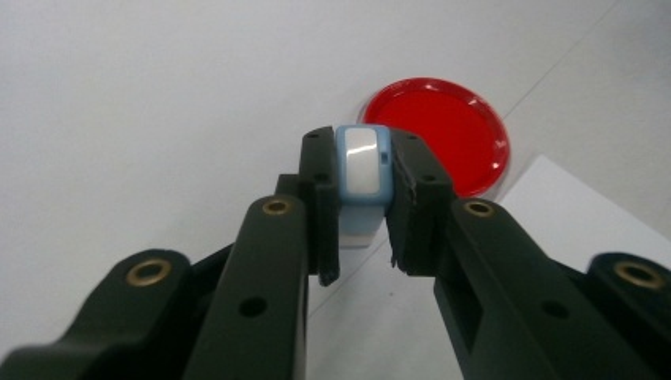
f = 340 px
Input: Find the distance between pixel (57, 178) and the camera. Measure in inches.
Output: Depth: 6.5 inches.
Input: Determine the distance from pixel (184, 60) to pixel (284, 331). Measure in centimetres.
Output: Looks like 20.3 centimetres.
